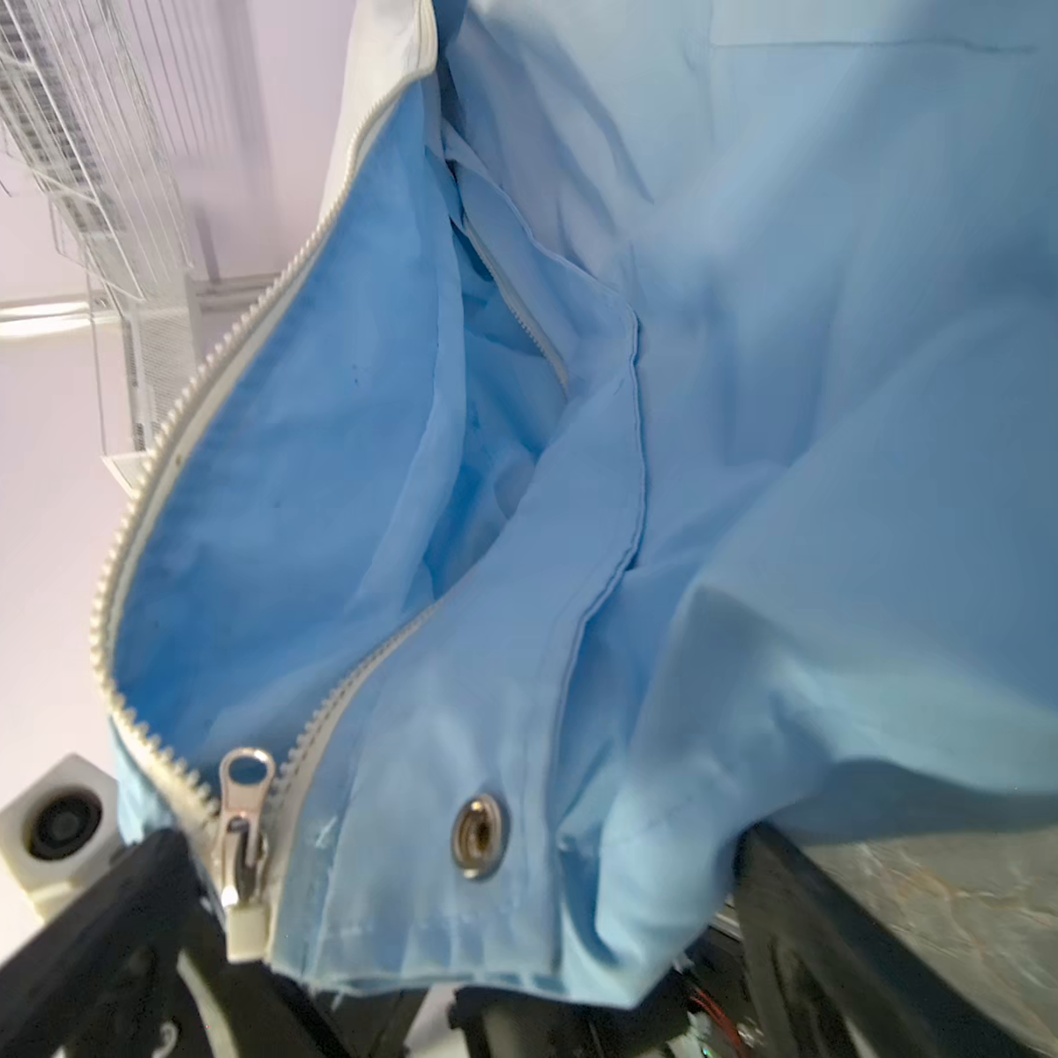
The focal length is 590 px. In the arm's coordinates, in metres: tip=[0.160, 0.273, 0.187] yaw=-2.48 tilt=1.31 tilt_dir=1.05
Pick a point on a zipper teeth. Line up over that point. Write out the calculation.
Zipper teeth: at (189, 795)
Spot straight below the gripper: (489, 839)
Gap right in the picture ≈ -0.021 m
Gap up in the picture ≈ -0.001 m
Picture right, in the arm's axes = (cos(yaw), sin(yaw)) = (cos(-2.48), sin(-2.48)) = (-0.789, -0.614)
Picture up, in the arm's axes = (-sin(yaw), cos(yaw)) = (0.614, -0.789)
Move = gap right × picture right + gap up × picture up = -0.021 × (-0.789, -0.614) + (-0.001) × (0.614, -0.789) = (0.016, 0.014) m
Target = tip + move = (0.160, 0.273) + (0.016, 0.014) = (0.176, 0.287) m
Distance to move = √(0.016² + 0.014²) = 0.021 m
Lined up before the move (within 0.02 m)? 0.021 ≥ 0.02, so no
